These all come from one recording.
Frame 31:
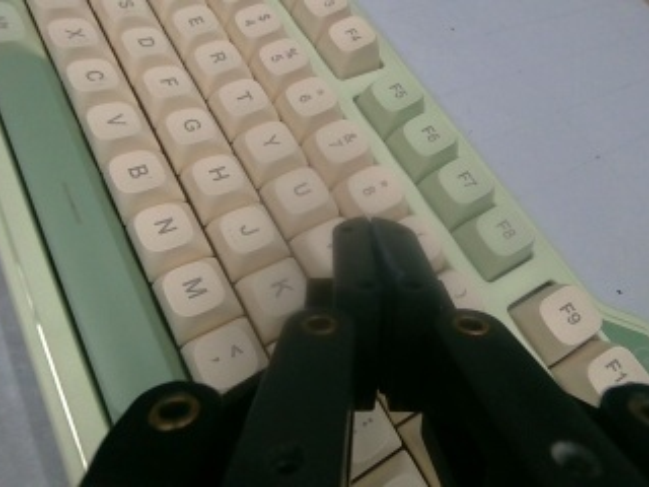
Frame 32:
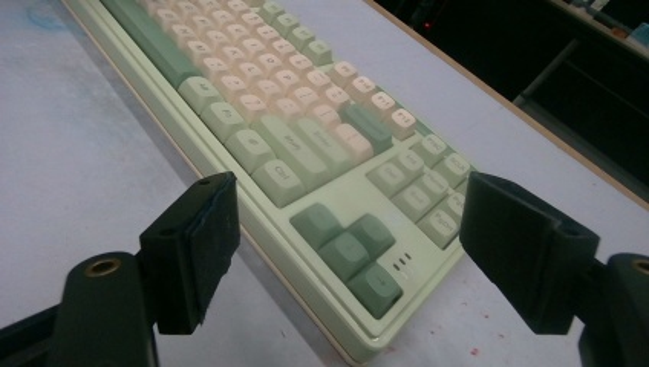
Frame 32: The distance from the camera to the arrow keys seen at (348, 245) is 5.7 inches.
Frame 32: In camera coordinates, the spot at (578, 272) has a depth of 2.7 inches.
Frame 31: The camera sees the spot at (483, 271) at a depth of 5.0 inches.
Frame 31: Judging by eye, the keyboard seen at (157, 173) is 4.8 inches from the camera.
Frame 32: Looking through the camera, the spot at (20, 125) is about 6.3 inches away.
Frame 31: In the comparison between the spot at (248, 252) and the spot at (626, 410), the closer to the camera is the spot at (626, 410).
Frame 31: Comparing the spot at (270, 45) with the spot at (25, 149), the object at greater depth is the spot at (270, 45).
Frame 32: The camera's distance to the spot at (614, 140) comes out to 52.2 inches.
